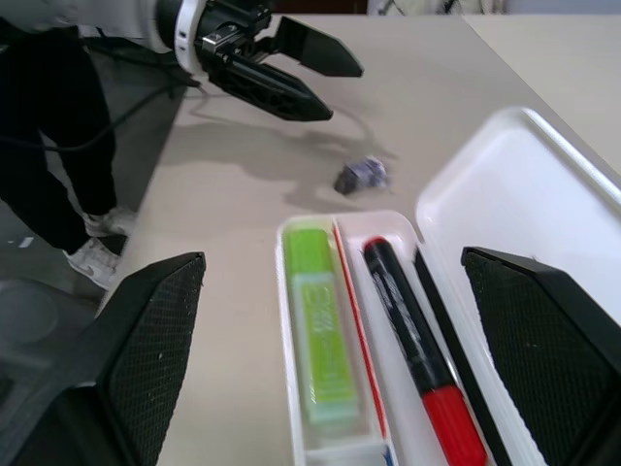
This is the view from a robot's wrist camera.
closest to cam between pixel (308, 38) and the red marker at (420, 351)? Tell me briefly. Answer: Looks like the red marker at (420, 351).
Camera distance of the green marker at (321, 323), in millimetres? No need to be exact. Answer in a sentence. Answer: That's 197 mm.
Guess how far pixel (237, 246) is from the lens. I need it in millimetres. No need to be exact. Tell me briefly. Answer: Maybe 252 mm.
